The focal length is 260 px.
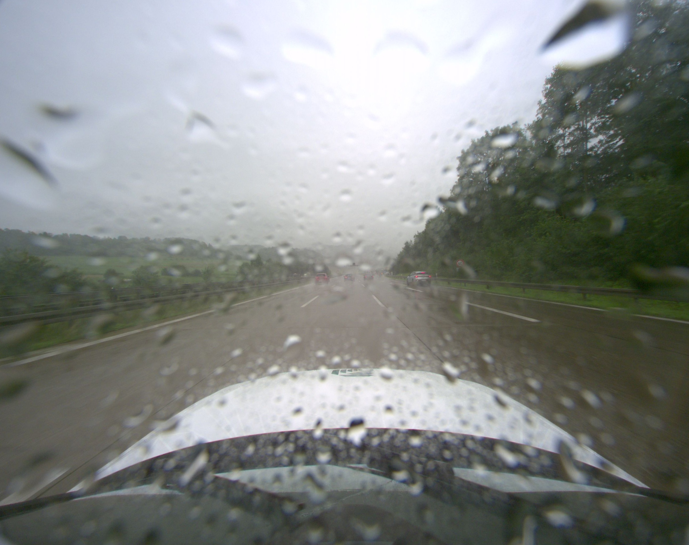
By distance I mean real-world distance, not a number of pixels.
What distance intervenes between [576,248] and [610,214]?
397 cm

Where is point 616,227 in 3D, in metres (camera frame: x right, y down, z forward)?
(12.70, -2.01, 12.24)

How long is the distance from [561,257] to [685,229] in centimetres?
573

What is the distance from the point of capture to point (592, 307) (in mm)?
10411

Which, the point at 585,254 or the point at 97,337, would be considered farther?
the point at 585,254

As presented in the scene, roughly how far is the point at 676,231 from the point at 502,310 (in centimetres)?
811

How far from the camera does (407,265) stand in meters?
75.1

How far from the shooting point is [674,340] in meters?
5.42

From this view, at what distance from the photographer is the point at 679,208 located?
30.8 ft

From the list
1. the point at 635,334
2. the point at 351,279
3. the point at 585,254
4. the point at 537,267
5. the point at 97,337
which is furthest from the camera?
the point at 351,279

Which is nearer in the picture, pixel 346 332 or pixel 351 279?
pixel 346 332

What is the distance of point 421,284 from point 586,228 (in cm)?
1354

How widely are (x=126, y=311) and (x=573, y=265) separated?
24069 millimetres

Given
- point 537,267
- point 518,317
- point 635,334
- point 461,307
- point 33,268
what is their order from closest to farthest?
point 635,334
point 518,317
point 537,267
point 461,307
point 33,268

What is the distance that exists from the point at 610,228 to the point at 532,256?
9.02 m

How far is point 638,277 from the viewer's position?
13.1 meters

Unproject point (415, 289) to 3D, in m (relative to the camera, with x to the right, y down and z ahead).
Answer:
(5.82, 1.64, 22.66)

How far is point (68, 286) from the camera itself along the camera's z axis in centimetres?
2855

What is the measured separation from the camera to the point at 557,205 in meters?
30.5

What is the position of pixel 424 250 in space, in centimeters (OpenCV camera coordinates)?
(1840, -509, 6325)

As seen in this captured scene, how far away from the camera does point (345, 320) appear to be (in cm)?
839

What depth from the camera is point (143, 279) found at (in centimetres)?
4102
